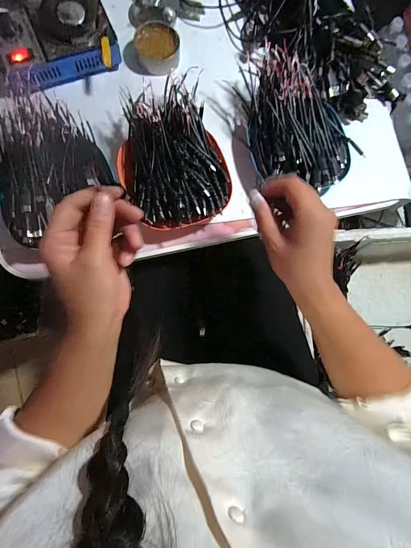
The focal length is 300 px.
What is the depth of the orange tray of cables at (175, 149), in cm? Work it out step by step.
Edges: (146, 86), (191, 226)
Physical size ≈ 19.2 cm
Size in the image = √((191 − 146)² + (226 − 86)²) = 147 px
Distance from the camera = focal length × physical size ÷ size in the image = 300 × 19.2 ÷ 147 = 39.2 cm
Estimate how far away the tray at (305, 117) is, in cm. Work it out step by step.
Edges: (263, 55), (343, 178)
Physical size ≈ 20.6 cm
Size in the image = √((343 − 263)² + (178 − 55)²) = 147 px
Distance from the camera = focal length × physical size ÷ size in the image = 300 × 20.6 ÷ 147 = 42.0 cm
